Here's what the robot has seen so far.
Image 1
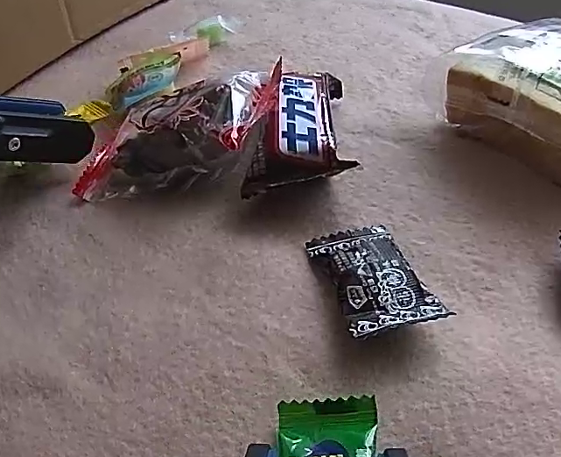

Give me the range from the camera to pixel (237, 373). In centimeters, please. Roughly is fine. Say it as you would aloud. fourteen centimetres
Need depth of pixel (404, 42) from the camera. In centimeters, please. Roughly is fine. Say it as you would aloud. twenty-nine centimetres
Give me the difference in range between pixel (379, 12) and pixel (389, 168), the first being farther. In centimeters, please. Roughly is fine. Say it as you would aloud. eleven centimetres
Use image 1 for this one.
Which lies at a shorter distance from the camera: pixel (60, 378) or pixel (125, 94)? pixel (60, 378)
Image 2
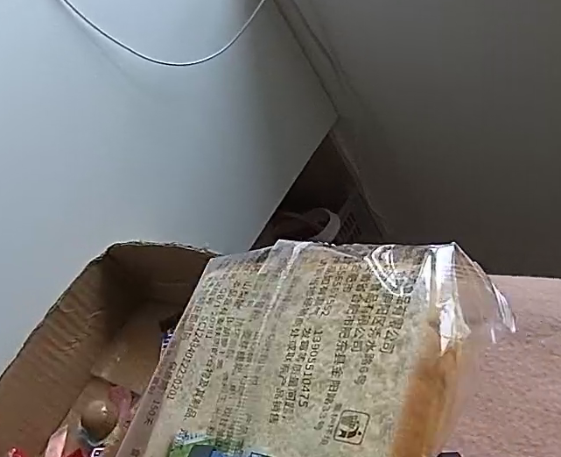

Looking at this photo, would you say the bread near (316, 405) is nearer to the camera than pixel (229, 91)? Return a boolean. true
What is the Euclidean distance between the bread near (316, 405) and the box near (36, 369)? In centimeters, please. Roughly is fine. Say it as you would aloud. thirty-five centimetres
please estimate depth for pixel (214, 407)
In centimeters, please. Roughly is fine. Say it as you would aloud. twelve centimetres
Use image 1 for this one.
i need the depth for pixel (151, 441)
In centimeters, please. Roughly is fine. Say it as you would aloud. thirteen centimetres
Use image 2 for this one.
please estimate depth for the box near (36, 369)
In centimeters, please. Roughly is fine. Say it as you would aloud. thirty-eight centimetres
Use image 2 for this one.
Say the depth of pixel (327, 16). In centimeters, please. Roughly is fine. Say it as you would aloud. seventy-one centimetres
